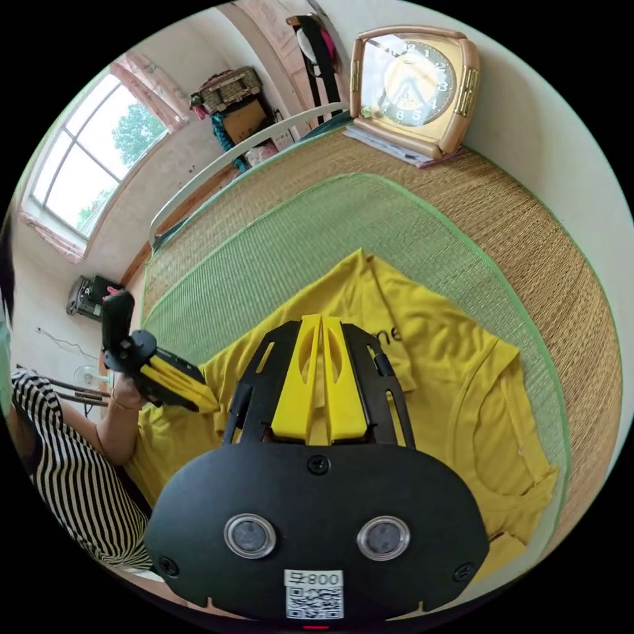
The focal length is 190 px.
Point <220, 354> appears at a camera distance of 24.1 centimetres.
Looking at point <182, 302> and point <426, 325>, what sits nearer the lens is point <426, 325>.
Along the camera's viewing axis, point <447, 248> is 21.4 centimetres out.
